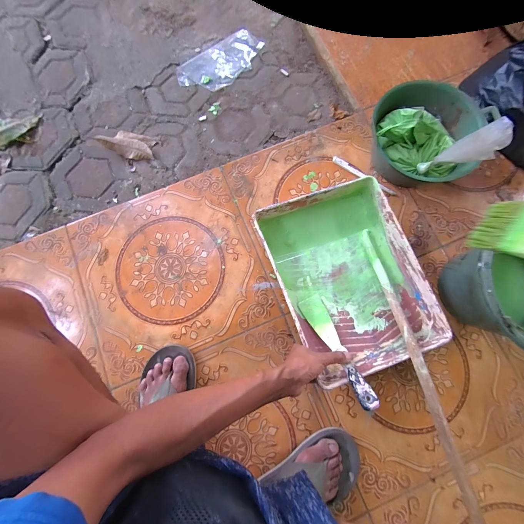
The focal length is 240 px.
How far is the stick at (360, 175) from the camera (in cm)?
59.1
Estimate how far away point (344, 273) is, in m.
0.450
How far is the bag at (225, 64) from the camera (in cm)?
67.9
